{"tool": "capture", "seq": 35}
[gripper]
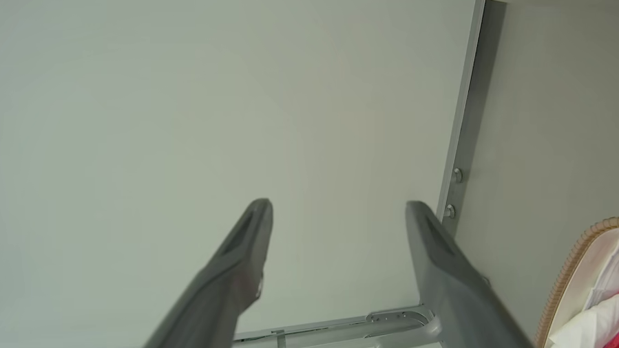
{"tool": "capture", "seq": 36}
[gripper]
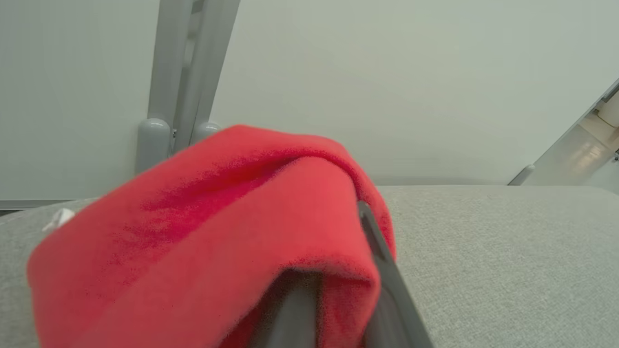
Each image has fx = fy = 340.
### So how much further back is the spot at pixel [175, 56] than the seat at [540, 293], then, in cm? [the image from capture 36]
approx. 13.6 centimetres

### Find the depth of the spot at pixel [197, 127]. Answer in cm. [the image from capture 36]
approx. 48.7 centimetres

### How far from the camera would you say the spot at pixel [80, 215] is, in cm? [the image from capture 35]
approx. 67.8 centimetres

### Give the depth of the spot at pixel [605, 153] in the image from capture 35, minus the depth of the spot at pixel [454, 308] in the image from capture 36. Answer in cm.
22.3 centimetres

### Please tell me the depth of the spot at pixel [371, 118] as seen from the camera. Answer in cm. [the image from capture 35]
approx. 68.5 centimetres

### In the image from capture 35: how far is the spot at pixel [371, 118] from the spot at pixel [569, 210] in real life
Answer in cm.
approx. 37.8 centimetres

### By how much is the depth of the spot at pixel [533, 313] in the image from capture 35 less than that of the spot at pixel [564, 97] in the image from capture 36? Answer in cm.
12.4 centimetres

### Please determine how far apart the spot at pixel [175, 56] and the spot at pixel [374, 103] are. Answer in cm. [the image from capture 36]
approx. 31.3 centimetres

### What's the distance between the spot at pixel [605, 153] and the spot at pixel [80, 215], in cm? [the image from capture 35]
approx. 90.6 centimetres

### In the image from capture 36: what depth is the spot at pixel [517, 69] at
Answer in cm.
approx. 62.0 centimetres

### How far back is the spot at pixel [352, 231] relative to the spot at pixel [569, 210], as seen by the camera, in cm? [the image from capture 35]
approx. 28.7 centimetres

